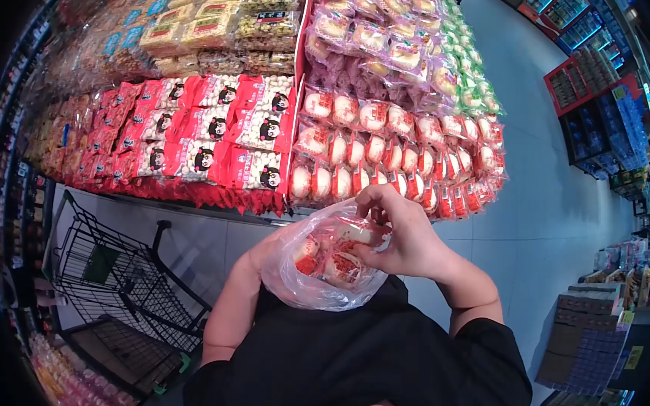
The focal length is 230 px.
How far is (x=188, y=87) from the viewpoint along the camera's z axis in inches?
14.24

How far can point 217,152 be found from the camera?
0.363 meters

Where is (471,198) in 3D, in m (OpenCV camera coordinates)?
(0.345, -0.009, 0.471)

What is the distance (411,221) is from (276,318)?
0.226m

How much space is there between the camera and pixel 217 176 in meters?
0.359

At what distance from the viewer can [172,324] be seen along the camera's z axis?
0.888 m

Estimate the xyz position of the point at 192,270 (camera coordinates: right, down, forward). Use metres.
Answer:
(-0.904, 0.462, 1.359)

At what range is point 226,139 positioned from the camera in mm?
369

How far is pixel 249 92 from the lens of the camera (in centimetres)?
38.9

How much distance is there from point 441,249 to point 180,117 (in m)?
0.477

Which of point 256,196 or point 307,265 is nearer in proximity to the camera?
point 307,265

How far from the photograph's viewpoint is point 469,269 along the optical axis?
0.944 ft

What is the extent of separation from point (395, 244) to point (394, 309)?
113 mm

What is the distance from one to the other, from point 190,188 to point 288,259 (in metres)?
0.313

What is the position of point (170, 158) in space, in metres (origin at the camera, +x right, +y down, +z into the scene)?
(-0.285, -0.078, 0.354)

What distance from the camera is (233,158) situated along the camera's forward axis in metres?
0.396

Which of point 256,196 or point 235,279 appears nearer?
point 235,279

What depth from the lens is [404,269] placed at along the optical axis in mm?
256

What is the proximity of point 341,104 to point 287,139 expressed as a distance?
0.487 feet

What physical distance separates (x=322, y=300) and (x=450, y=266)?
0.552ft
